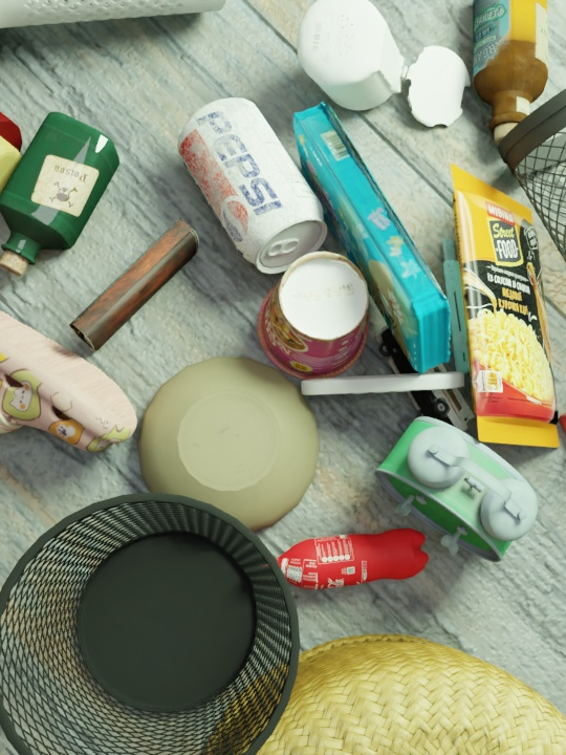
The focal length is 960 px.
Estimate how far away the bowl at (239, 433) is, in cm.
78.8
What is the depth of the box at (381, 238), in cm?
77.5
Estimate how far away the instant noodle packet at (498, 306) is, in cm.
80.3
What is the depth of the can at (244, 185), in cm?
79.8
